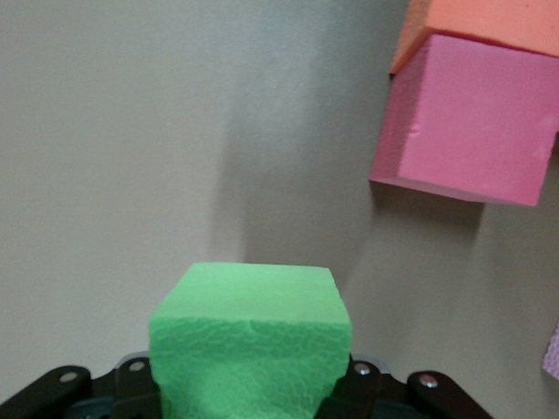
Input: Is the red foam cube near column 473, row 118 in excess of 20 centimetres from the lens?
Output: No.
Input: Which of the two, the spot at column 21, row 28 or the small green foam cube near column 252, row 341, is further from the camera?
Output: The spot at column 21, row 28.
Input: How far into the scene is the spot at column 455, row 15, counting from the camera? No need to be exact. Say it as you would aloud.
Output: Fourteen centimetres.
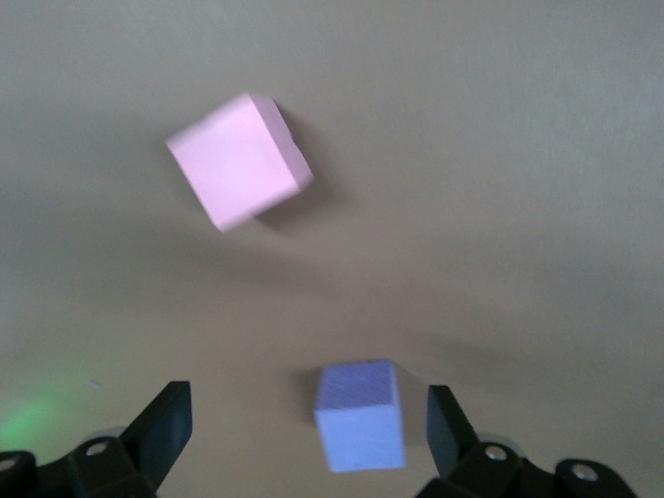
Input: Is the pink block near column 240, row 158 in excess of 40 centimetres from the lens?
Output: No.
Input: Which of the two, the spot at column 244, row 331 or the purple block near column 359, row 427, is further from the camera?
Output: The spot at column 244, row 331.
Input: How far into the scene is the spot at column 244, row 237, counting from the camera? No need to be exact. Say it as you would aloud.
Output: Thirty-two centimetres.
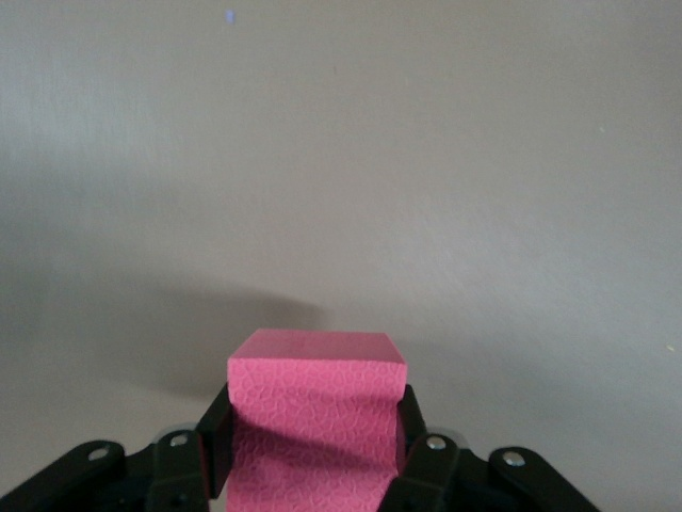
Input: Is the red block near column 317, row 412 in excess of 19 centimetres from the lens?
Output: No.
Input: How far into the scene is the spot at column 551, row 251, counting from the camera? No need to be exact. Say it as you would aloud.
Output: Twenty-seven centimetres.
